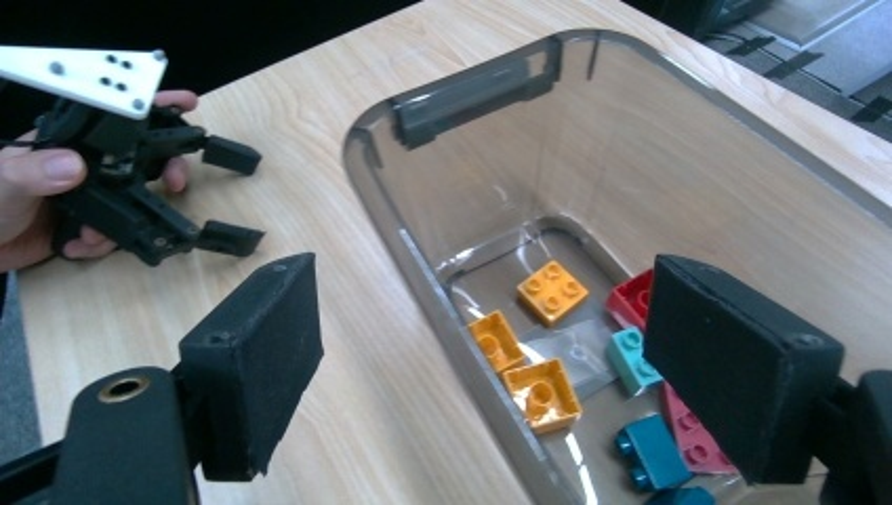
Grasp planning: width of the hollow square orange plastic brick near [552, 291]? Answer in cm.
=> 3.2 cm
